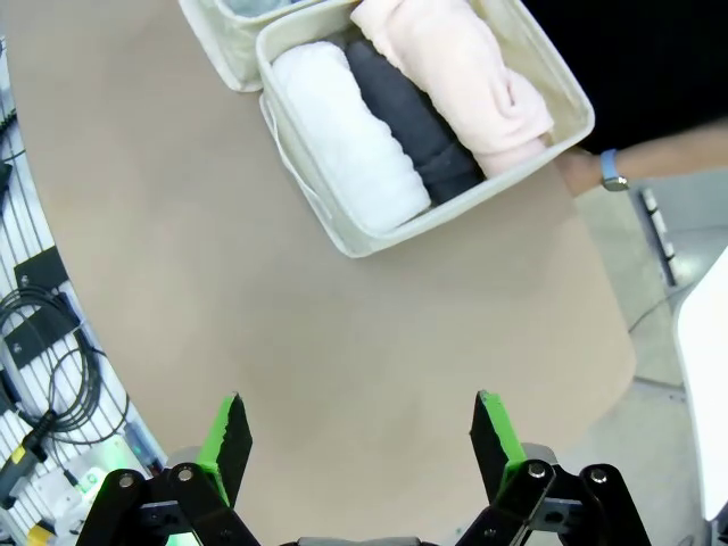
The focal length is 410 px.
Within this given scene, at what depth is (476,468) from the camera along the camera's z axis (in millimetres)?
467

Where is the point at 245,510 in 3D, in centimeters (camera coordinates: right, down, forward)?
(-13.9, 26.6, 41.8)

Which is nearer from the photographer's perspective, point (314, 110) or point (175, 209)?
point (314, 110)

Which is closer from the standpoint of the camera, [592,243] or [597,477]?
[597,477]

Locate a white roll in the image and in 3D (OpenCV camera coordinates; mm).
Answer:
(348,155), at (-14, -113, 356)

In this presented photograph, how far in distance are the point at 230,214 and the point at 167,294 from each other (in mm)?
110

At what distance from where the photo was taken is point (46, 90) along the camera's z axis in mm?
380

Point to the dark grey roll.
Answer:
(414, 131)

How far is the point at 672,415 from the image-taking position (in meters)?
1.665

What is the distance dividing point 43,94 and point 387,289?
515 mm

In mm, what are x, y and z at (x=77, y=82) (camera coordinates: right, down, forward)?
(-363, -253, 389)

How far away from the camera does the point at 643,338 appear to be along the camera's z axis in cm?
160.2

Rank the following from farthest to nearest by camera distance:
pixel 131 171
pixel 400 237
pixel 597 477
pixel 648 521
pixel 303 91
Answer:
pixel 648 521 → pixel 131 171 → pixel 303 91 → pixel 400 237 → pixel 597 477

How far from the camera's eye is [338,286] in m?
0.441

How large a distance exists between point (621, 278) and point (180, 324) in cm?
176.9

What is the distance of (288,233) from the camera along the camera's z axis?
0.433 m

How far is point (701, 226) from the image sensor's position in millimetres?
1418

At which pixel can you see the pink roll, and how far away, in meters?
(455, 72), 0.327 meters

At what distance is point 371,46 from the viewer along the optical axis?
1.225ft

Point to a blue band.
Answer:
(610, 165)

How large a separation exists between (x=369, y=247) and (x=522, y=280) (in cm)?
22.4
